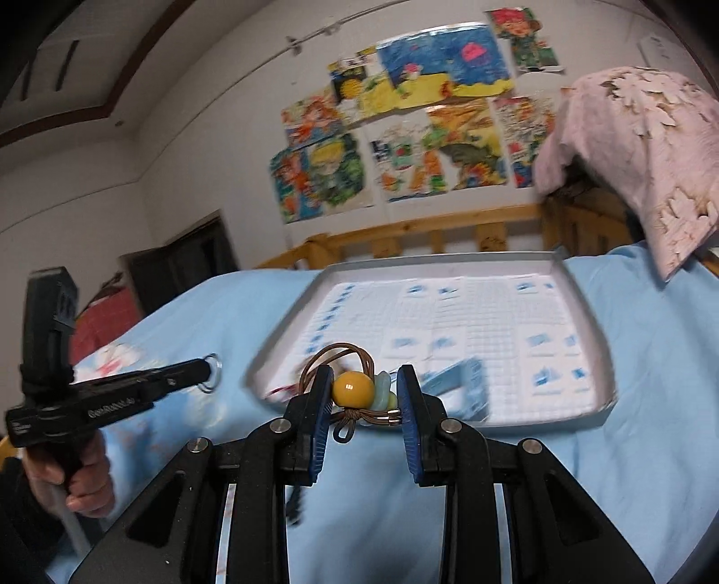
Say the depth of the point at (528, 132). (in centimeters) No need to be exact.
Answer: The depth is 75 centimeters.
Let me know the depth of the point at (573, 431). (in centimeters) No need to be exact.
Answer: It's about 14 centimeters away.
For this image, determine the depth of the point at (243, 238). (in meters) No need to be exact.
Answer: 1.50 meters.
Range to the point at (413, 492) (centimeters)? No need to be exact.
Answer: I'd estimate 15 centimeters.
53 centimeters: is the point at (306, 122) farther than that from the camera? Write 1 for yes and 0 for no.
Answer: 1
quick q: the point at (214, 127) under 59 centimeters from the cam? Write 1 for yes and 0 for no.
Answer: 0
